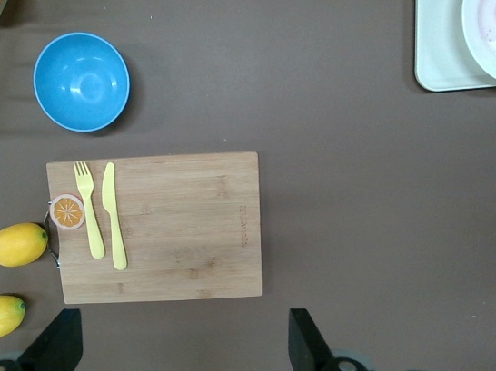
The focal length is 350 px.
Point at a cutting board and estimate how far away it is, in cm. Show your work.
Pixel: (160, 225)
Edges: (58, 233), (260, 223)
Size in the image = √((260 − 58)² + (233 − 223)²) = 202 px
True size ≈ 32.5 cm
Depth = focal length × true size / size in the image = 350 × 32.5 / 202 = 56.3 cm
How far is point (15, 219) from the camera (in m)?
0.576
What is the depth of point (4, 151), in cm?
56.0
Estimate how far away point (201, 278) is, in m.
0.573
